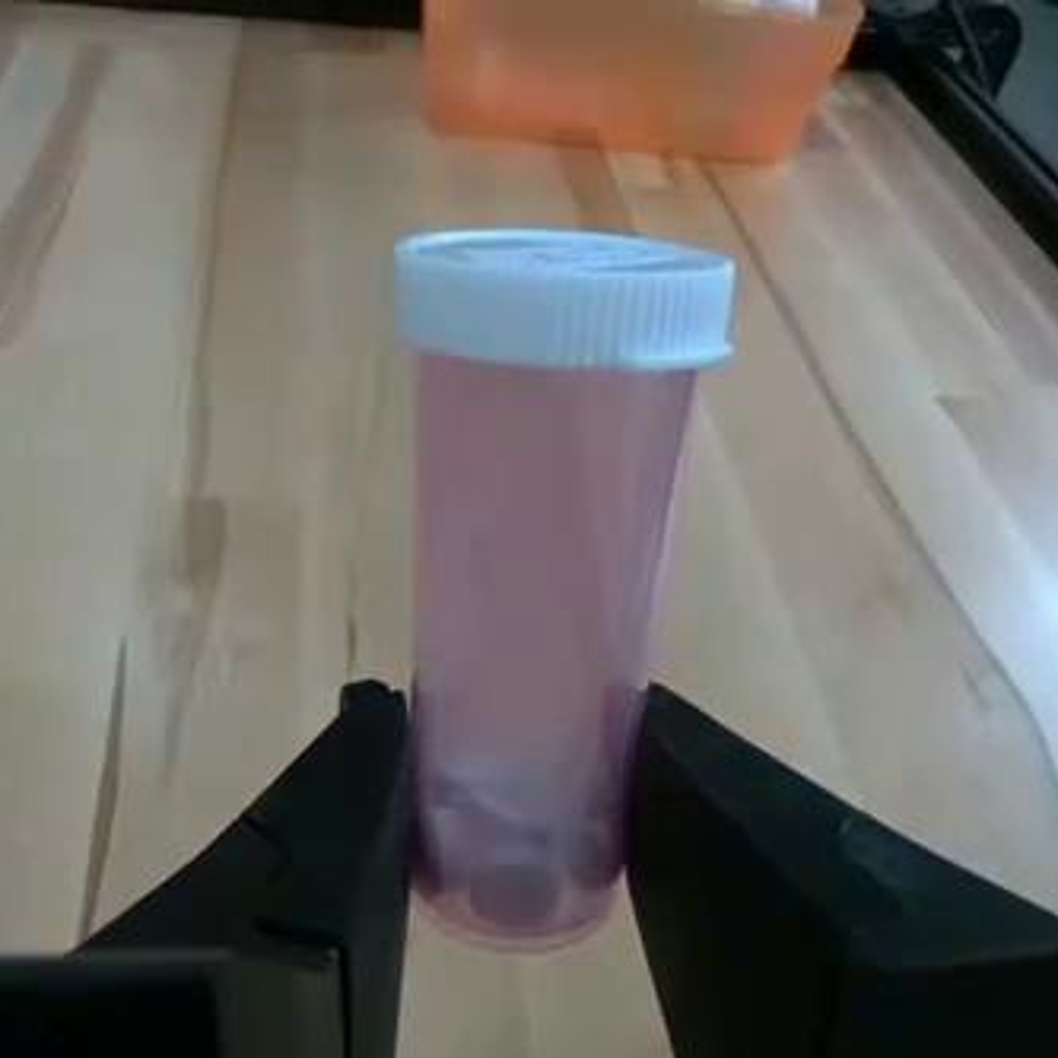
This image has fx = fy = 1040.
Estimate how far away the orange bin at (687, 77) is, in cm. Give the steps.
Physical span ~ 16.9 cm
Opposite edges: (427, 81), (827, 81)
Apparent span = 827 - 427 = 400 px
Distance = focal length * physical span / apparent span = 1040 * 16.9 / 400 = 43.9 cm
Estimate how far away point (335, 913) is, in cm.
6.4
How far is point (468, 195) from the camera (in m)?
0.417
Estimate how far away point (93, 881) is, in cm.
21.1
